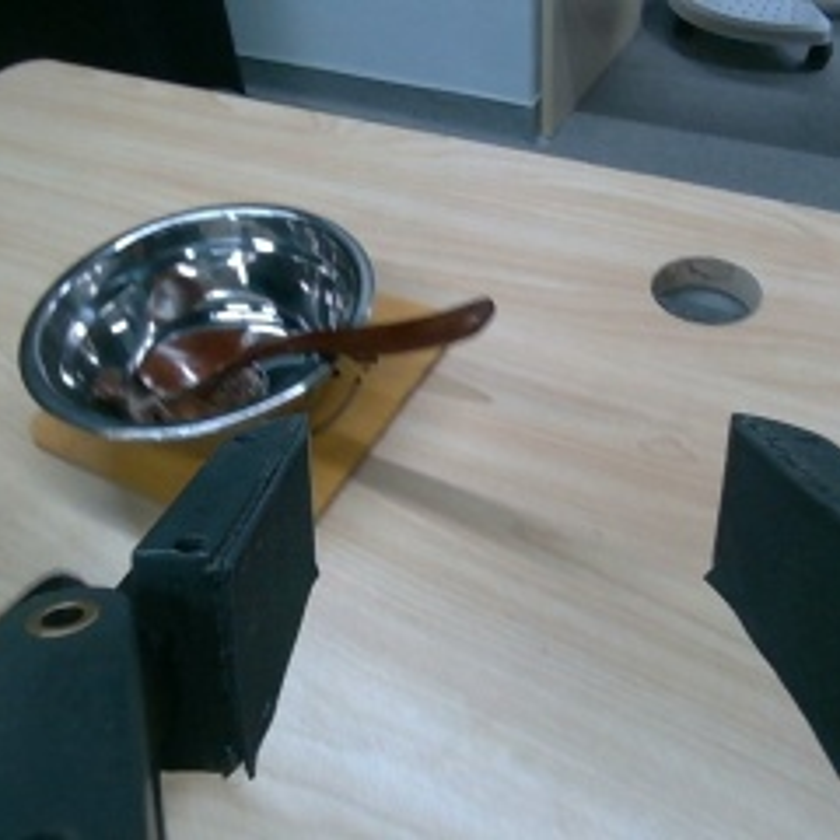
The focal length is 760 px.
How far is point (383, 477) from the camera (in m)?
0.29
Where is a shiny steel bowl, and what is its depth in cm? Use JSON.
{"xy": [236, 267], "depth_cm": 33.8}
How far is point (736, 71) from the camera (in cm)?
171.2
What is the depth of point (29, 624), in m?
0.07
